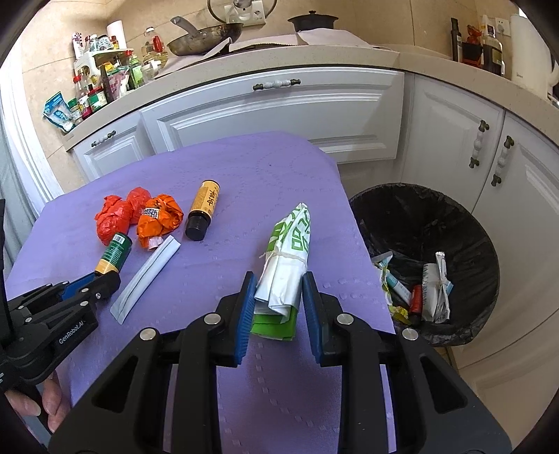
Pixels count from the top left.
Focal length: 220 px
From where the camera sits, does the rolled white-and-green bag at 290,255 lie nearer than the black-lined bin at 430,217? Format: JSON Answer: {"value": true}
Does pixel 234,112 fall at a range of less than 0.76 m from the camera? Format: JSON Answer: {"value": true}
Figure out whether pixel 404,217 or pixel 371,103 is nearer the camera. Format: JSON Answer: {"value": "pixel 404,217"}
How far does the camera sit from pixel 135,209 in metres? Roughly is fine. Format: JSON Answer: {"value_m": 0.21}
